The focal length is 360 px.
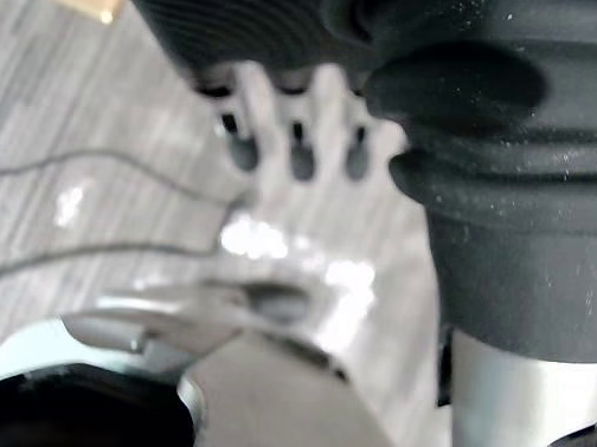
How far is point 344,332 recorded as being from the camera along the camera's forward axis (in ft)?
1.84

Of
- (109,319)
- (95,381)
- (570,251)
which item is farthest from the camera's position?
(109,319)

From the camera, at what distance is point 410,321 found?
1.846ft

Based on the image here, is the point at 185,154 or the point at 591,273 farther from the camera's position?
the point at 185,154

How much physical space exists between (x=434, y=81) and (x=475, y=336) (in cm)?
5.4

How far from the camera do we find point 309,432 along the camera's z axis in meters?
0.10

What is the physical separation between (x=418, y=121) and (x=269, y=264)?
1.690ft

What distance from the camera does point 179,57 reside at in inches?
4.20

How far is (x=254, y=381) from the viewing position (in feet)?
0.37

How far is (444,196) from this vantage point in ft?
0.22

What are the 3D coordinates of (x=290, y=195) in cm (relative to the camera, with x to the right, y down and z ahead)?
(-1.1, -4.4, 57.9)

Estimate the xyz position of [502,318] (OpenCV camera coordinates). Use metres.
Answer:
(0.041, 0.019, 0.070)

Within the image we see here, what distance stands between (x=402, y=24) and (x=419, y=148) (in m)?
0.02

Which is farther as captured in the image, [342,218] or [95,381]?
[342,218]

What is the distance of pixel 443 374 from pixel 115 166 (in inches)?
24.19

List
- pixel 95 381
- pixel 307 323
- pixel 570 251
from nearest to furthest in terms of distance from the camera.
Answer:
pixel 570 251, pixel 95 381, pixel 307 323

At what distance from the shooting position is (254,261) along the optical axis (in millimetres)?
572

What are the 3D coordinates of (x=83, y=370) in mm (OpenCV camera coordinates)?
(-64, 44, 107)

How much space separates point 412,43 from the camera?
65mm

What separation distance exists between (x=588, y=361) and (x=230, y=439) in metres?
0.08

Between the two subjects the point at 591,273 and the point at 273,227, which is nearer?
the point at 591,273

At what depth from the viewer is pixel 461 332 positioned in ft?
0.26

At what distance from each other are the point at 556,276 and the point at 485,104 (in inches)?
1.30
